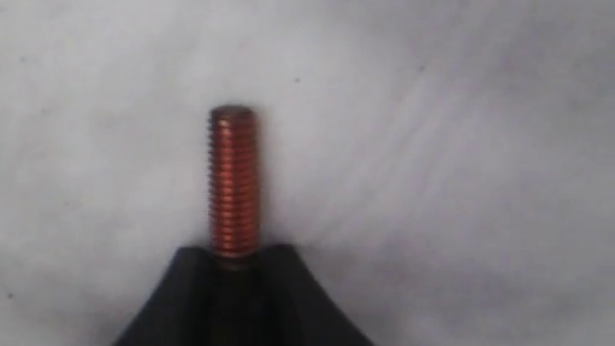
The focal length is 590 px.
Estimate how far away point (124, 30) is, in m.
0.11
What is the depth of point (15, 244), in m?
0.12
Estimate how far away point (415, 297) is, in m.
0.12
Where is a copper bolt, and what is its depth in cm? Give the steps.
Location: (235, 176)
Opposite edges: (234, 105), (234, 257)
Size in pixels = 257 - 105 = 152 px
Actual size ≈ 2.8 cm
Depth = focal length * actual size / size in pixels = 590 * 2.8 / 152 = 10.9 cm
